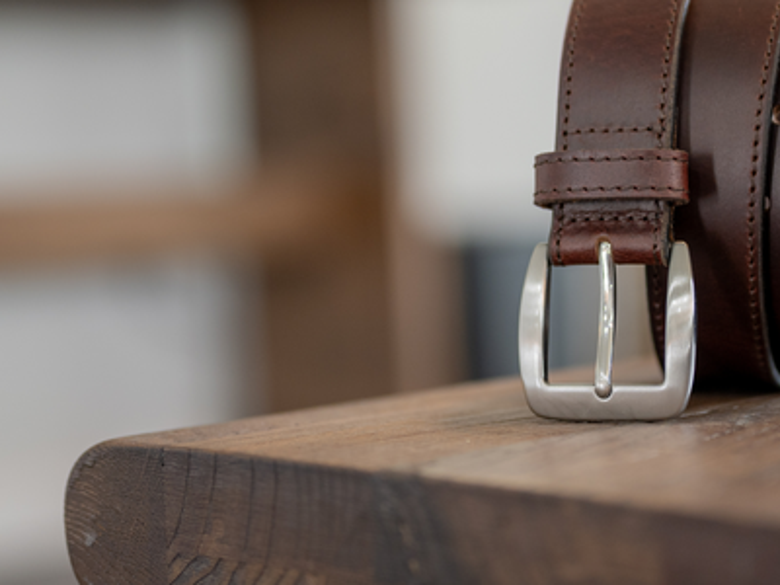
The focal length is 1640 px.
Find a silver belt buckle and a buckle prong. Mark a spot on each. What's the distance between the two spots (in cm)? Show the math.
Silver belt buckle: pixel (603, 389), depth ~ 46.8 cm
Buckle prong: pixel (605, 320), depth ~ 46.6 cm
Offset in the image plane ~ 1.9 cm
Depth offset = 46.8 - 46.6 = 0.2 cm
Total distance = sqrt(offset in the image plane**2 + depth offset**2) = sqrt(1.9**2 + 0.2**2) = 1.9 cm
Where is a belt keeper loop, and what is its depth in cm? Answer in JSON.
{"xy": [611, 176], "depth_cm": 47.6}
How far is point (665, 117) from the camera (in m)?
0.481
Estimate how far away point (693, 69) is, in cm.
49.4
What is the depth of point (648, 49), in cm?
48.8
